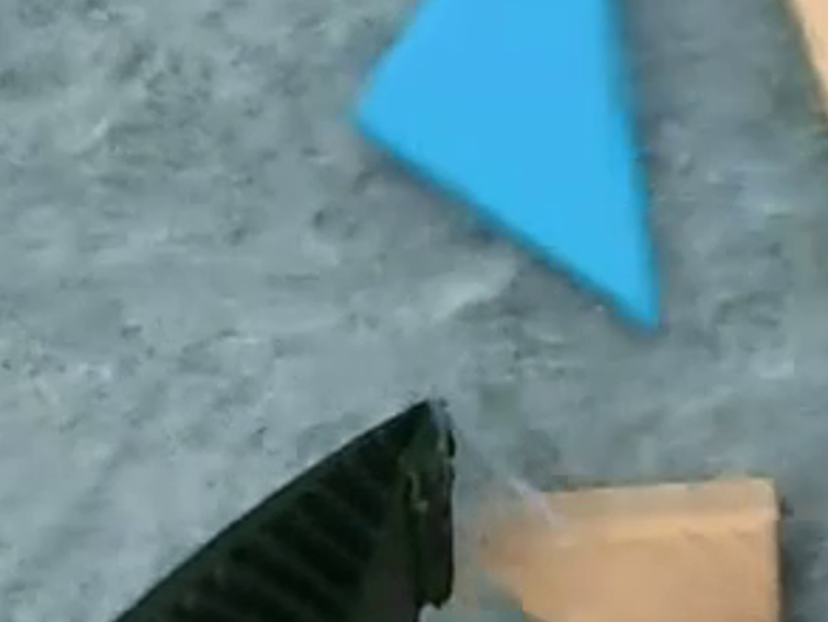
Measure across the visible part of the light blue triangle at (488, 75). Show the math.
Actual size: about 2.3 cm
Opposite edges: (365, 91), (623, 58)
Size in the image = sqrt((623 - 365)^2 + (91 - 58)^2) = 260 px
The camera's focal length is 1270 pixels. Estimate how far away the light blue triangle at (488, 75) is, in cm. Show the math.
Distance = focal length * actual size / size in the image = 1270 * 2.3 / 260 = 11.2 cm
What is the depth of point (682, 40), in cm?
11.7
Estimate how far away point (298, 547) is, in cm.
10.7
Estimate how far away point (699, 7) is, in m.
0.116
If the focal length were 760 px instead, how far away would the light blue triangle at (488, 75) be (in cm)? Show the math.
Distance = focal length * actual size / size in the image = 760 * 2.3 / 260 = 6.7 cm
